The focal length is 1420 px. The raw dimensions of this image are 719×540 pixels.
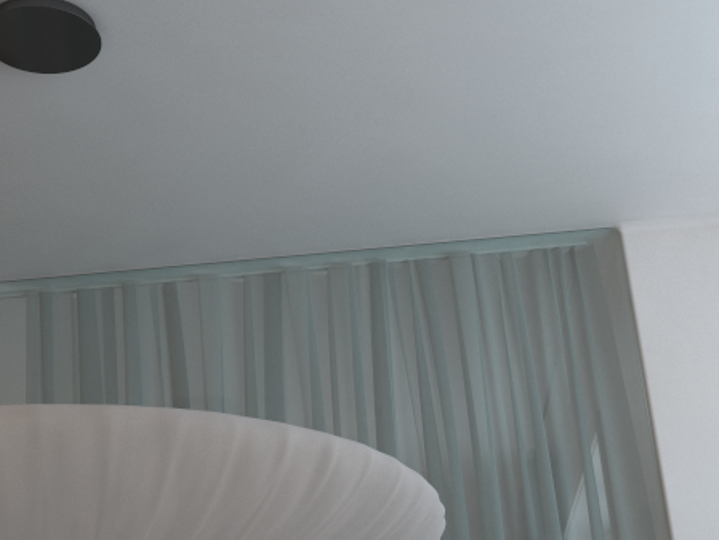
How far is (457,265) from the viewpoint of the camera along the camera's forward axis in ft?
13.6

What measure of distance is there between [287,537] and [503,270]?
2008mm

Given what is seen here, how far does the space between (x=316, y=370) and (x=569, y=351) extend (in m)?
0.72

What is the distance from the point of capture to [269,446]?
212 centimetres

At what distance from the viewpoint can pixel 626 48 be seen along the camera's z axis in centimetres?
337

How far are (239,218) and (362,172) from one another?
1.30 ft

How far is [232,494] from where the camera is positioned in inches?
83.5

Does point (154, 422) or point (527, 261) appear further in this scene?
point (527, 261)

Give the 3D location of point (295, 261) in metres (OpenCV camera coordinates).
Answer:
(-0.18, -0.02, 4.18)

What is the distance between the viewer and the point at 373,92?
3458 millimetres

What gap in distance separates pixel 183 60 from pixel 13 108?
430 millimetres

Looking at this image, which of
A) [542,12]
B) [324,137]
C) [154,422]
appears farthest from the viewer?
[324,137]

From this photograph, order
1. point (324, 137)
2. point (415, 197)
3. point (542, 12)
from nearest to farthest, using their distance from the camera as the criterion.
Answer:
point (542, 12) < point (324, 137) < point (415, 197)

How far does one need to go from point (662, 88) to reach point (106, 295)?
5.52 feet

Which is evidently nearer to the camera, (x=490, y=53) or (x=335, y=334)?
(x=490, y=53)

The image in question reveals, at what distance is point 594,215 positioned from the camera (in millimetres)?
4105

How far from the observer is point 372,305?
4104mm

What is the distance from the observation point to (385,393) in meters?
3.98

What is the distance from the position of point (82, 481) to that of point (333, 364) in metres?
2.03

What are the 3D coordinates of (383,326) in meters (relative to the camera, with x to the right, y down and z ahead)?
(0.07, 0.16, 4.07)

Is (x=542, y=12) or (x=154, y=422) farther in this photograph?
(x=542, y=12)

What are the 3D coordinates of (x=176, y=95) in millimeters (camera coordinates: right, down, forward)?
(-418, -399, 3416)

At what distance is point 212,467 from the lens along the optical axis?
208 centimetres
